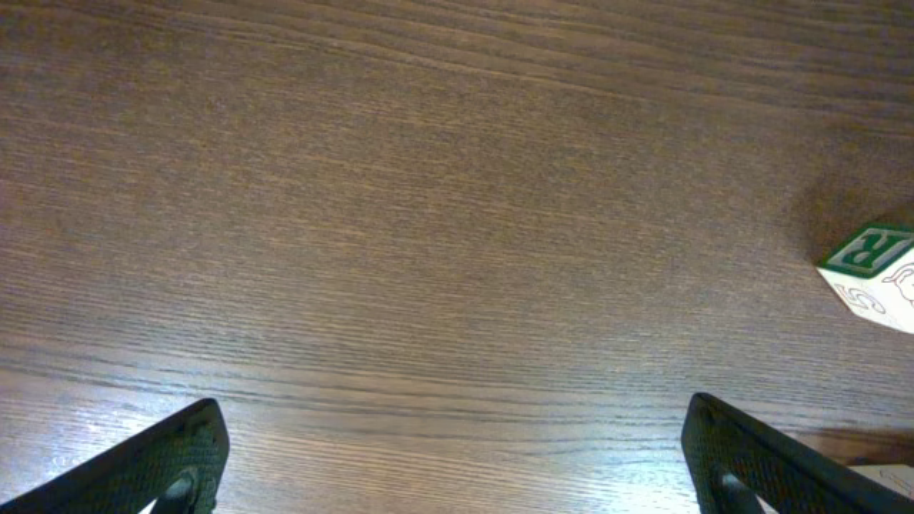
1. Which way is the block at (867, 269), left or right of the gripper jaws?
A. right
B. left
A. right
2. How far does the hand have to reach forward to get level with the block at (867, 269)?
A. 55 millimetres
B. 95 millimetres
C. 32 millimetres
B. 95 millimetres
